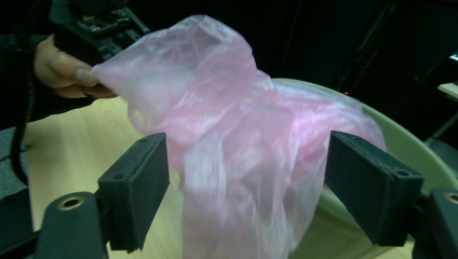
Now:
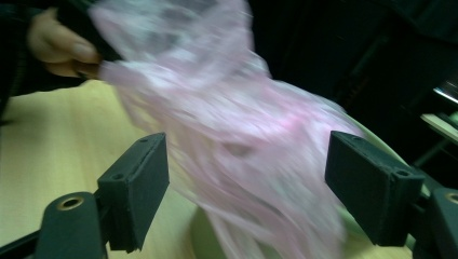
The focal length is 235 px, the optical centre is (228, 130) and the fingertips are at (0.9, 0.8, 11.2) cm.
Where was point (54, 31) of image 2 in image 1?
[57, 59]
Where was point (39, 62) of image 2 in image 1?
[48, 88]
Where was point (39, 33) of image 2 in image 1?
[43, 62]
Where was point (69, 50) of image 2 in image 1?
[74, 75]
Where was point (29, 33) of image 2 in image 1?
[35, 62]
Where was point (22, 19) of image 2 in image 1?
[25, 50]
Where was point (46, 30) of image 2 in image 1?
[50, 58]
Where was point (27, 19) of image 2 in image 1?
[32, 49]
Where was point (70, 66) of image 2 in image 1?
[78, 88]
